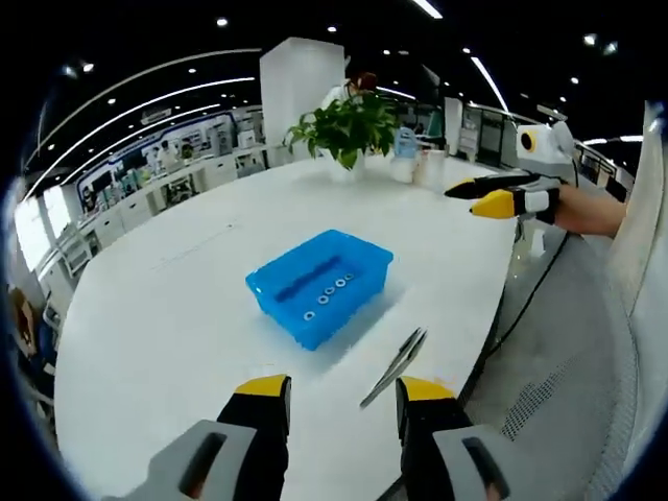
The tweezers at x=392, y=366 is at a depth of 22.1 centimeters.
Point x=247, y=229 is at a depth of 49.0 centimeters.
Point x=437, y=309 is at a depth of 28.4 centimeters.
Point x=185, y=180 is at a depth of 328.1 centimeters.
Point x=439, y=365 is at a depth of 21.7 centimeters.
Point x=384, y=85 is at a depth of 355.9 centimeters.
